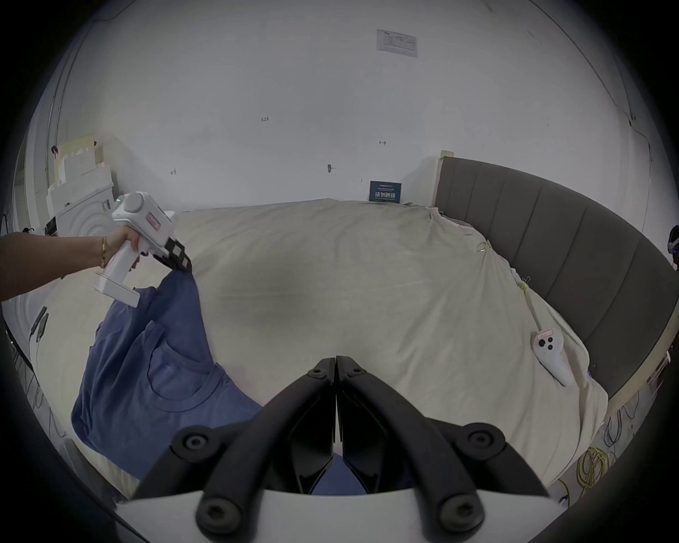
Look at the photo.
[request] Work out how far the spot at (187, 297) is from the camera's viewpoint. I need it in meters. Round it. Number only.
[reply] 0.34
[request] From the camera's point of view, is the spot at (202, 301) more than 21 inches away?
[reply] no
